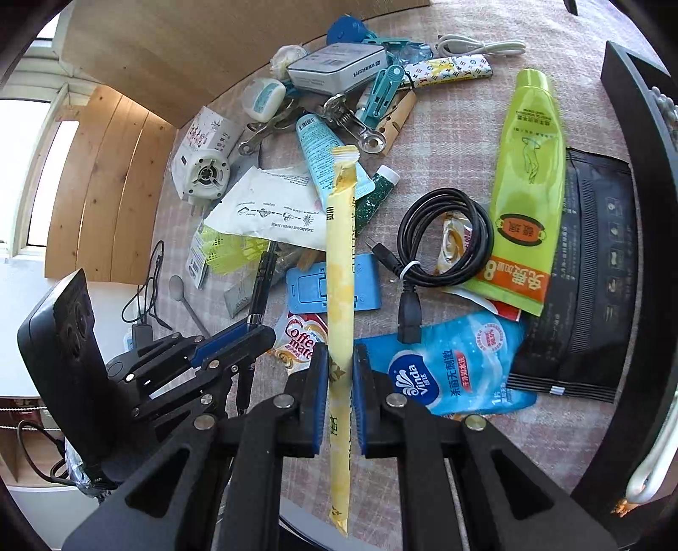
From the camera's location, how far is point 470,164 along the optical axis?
0.456 ft

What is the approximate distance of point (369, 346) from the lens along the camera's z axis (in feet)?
0.543

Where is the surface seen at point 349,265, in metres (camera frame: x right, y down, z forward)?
(0.004, -0.007, 0.107)

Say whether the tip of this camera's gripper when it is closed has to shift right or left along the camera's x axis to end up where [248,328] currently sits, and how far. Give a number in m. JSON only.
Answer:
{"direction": "left", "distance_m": 0.065}

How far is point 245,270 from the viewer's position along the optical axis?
0.247 m

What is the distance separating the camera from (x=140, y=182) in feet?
1.333

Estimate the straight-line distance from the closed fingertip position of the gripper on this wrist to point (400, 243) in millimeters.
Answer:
73

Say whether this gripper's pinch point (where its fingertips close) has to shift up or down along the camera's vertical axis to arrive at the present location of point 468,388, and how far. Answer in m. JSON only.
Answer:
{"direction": "down", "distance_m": 0.025}

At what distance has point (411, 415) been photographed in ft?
0.231

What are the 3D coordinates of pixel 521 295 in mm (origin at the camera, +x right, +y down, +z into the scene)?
(93, 7, 110)

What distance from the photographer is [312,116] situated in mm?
185

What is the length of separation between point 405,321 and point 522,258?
0.074 metres

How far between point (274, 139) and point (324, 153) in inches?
3.94

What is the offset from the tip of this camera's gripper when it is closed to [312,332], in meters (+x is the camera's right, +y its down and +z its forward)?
(-0.022, 0.002, 0.069)

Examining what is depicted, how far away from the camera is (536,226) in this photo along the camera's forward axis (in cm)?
10.4

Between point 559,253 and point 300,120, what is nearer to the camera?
point 559,253

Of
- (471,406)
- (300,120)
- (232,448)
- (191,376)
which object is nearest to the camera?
(232,448)

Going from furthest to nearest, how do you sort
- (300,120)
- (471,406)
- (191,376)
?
(191,376) → (300,120) → (471,406)

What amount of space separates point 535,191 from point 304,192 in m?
0.153

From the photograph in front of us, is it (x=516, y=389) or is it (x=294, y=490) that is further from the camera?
(x=294, y=490)

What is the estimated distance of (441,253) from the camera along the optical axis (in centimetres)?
13.8

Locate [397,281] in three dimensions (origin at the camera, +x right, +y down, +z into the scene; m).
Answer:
(0.037, 0.000, 0.165)

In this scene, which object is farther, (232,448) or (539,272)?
(539,272)

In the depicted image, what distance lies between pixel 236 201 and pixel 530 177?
20.7cm

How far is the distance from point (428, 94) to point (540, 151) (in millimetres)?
99

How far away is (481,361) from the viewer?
0.412 ft

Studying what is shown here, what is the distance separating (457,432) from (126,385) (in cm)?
18.3
